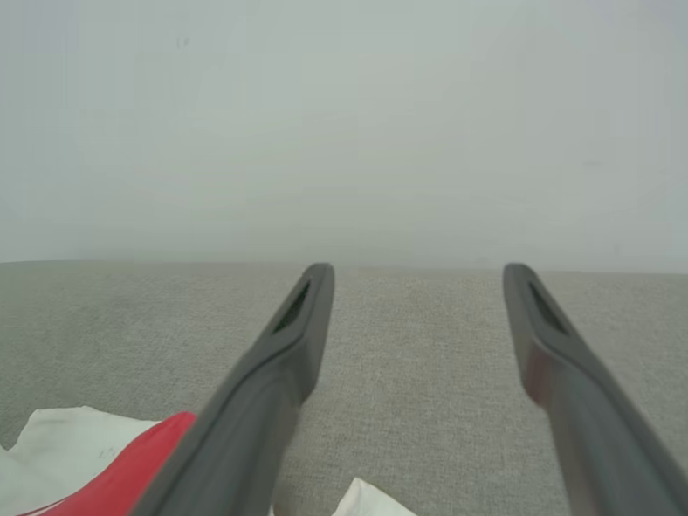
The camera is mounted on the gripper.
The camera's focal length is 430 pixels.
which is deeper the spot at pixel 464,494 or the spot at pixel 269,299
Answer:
the spot at pixel 269,299
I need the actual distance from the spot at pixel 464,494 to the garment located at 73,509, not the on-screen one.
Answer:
213 mm
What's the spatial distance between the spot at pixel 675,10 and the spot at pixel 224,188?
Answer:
648 mm
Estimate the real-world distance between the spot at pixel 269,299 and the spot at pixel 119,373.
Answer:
141 mm
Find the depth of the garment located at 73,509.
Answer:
245 mm
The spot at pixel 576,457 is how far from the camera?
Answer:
64 mm
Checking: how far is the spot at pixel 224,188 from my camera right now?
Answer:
700 mm
